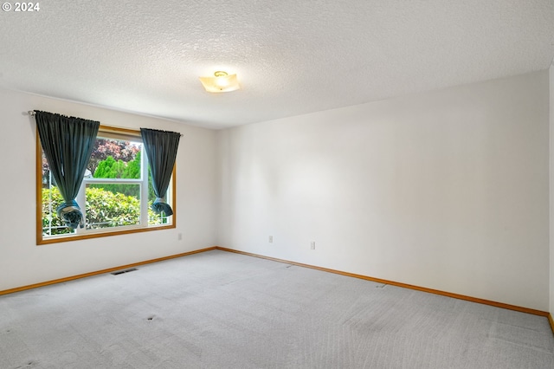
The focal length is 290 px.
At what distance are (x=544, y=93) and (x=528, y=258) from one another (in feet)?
5.51

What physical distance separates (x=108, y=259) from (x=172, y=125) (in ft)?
8.05

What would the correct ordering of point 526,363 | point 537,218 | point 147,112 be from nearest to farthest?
point 526,363 < point 537,218 < point 147,112

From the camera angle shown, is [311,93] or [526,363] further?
[311,93]

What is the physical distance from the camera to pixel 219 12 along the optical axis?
1974 millimetres

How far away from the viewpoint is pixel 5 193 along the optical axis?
351cm

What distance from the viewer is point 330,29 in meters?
2.19

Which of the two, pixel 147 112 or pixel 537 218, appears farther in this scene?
pixel 147 112

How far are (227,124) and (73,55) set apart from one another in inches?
119

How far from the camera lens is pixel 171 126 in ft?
17.3

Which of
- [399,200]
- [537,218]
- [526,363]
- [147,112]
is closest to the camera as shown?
[526,363]

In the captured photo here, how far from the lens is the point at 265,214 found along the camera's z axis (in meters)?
5.30

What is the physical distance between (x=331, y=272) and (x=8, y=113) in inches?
183

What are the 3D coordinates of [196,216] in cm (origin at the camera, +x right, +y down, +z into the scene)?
(-156, 63, 567)

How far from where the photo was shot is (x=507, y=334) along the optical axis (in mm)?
2529

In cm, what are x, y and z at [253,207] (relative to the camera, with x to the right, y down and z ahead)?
(-44, 43, 548)

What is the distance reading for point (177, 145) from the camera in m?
5.24

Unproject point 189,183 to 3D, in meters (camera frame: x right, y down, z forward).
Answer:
(-1.66, -0.02, 5.55)

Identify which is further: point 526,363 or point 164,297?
point 164,297

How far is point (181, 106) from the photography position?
429cm

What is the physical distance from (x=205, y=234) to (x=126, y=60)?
12.4 feet

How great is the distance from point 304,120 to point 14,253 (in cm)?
426

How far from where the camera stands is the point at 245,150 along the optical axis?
5.59 m
